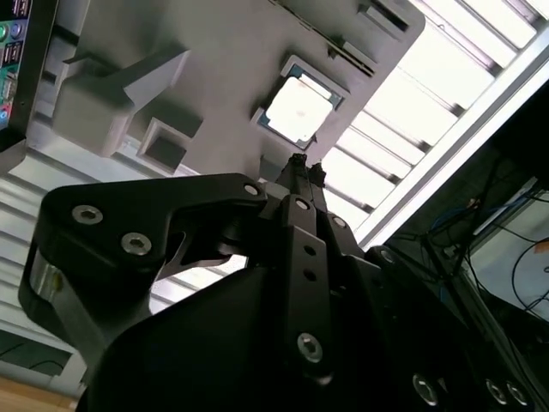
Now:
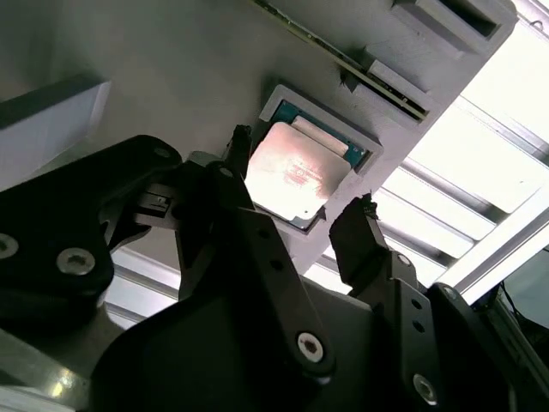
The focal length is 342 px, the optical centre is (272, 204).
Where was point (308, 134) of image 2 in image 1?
[308, 85]
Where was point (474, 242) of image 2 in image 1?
[412, 166]
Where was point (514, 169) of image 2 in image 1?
[433, 115]
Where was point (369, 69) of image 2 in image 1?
[343, 47]
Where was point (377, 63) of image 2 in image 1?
[347, 43]
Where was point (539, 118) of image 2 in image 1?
[445, 83]
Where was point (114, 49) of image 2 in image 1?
[195, 30]
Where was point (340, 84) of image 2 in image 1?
[327, 56]
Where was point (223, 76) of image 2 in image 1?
[259, 49]
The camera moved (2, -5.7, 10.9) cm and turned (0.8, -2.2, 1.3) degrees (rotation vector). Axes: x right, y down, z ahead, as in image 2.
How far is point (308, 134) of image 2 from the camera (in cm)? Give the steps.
In image 1: (308, 85)
Lens distortion: small
With the camera's turn undone = (308, 85) rotated by (-0.8, 2.2, -1.3) degrees = (318, 89)
Shift in y = 89 - 134 = -45 px
Pixels from centre = 89 - 204 = -115 px
Depth = (focal length * move down - pixels from centre * move ahead) / shift = (342 * (-5.7) - (-115) * 10.9) / (-45) = (-1949.4 - (-1253.5)) / (-45) = -695.9 / (-45) = 15.5 cm
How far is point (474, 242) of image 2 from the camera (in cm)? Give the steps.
In image 1: (412, 166)
Lens distortion: small
With the camera's turn undone = (412, 166) rotated by (-0.8, 2.2, -1.3) degrees = (426, 167)
Shift in y = 167 - 242 = -75 px
Pixels from centre = 167 - 204 = -37 px
Depth = (focal length * move down - pixels from centre * move ahead) / shift = (342 * (-5.7) - (-37) * 10.9) / (-75) = (-1949.4 - (-403.3)) / (-75) = -1546.1 / (-75) = 20.6 cm
